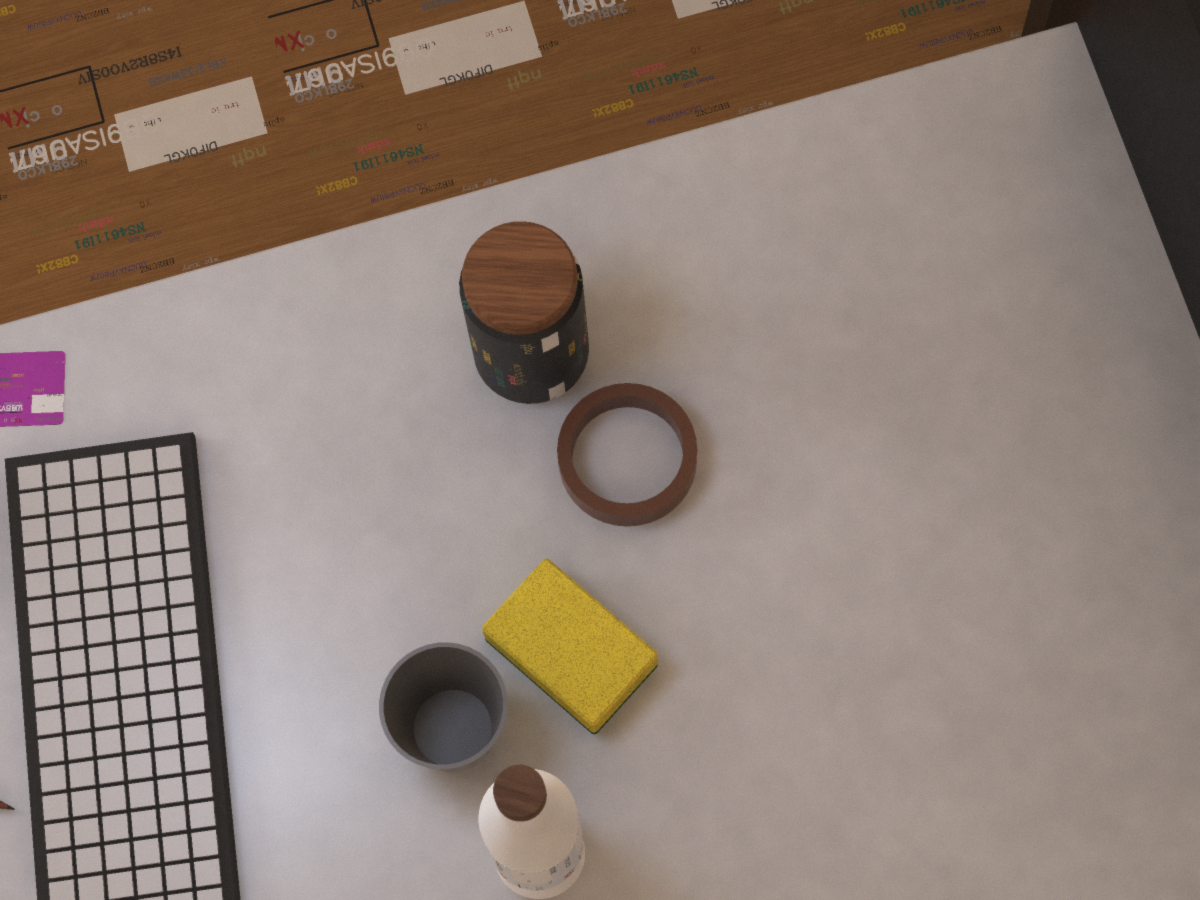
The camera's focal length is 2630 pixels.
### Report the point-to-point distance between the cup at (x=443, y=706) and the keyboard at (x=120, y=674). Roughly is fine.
Roughly 0.2 m.

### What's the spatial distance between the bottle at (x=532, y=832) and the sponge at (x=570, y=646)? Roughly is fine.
0.2 m

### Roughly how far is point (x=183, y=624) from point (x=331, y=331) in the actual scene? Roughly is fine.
approx 0.2 m

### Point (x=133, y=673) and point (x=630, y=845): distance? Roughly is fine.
approx 0.3 m

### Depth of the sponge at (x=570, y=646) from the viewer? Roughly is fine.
The sponge at (x=570, y=646) sits about 1.7 m away.

